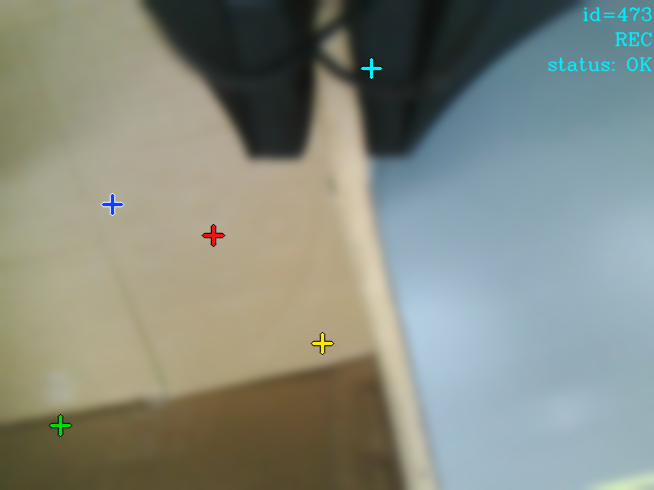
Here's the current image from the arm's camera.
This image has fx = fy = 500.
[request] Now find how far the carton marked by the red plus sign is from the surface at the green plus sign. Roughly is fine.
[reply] 17 cm or so.
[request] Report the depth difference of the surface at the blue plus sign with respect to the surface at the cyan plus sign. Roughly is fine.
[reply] Roughly 22 cm.
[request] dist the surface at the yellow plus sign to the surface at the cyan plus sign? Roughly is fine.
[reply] roughly 26 cm
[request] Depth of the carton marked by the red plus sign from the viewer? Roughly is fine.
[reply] About 31 cm.
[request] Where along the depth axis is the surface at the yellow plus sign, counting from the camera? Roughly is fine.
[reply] Close to 33 cm.
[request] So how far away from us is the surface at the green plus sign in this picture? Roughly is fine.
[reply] Around 34 cm.
